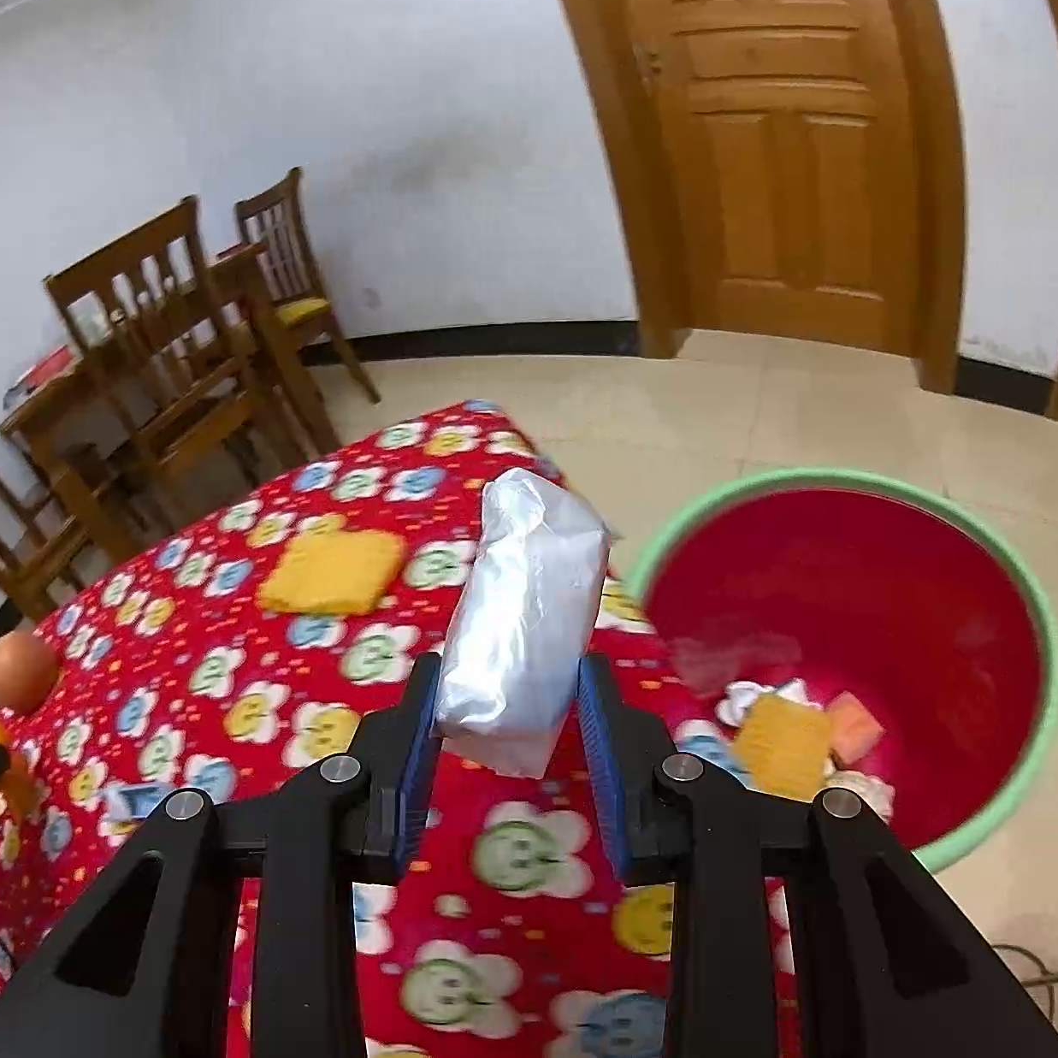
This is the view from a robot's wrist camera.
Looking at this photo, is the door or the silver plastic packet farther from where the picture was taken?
the door
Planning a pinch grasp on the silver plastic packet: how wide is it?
2.9 cm
